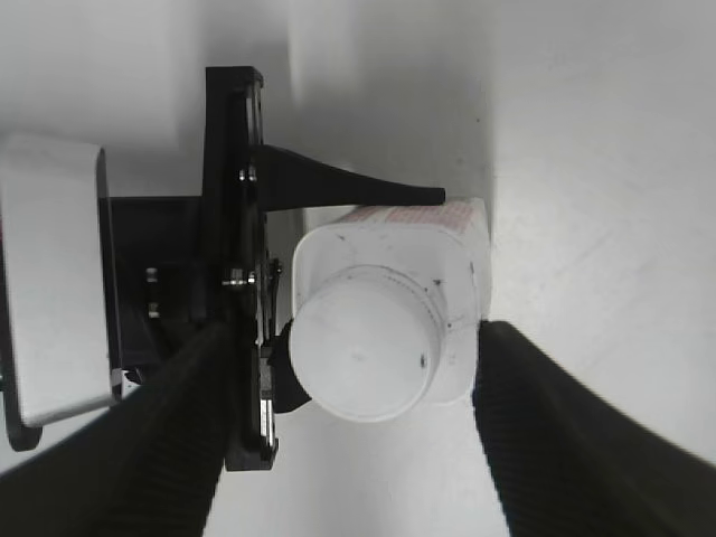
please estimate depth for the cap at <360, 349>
Roughly 13.5 cm.

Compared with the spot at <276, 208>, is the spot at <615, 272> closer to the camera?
no

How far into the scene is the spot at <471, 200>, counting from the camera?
About 22.9 cm.

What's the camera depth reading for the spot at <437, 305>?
Approximately 14.5 cm.

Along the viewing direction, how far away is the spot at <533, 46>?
21.5 cm or so.

